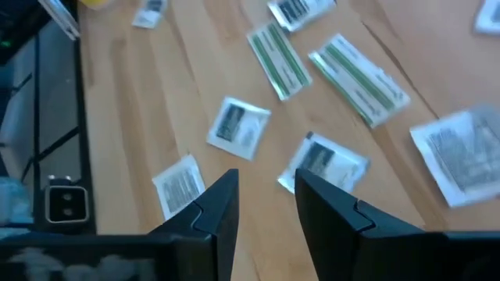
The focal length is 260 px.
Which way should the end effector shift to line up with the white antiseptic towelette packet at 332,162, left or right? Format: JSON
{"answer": "right"}
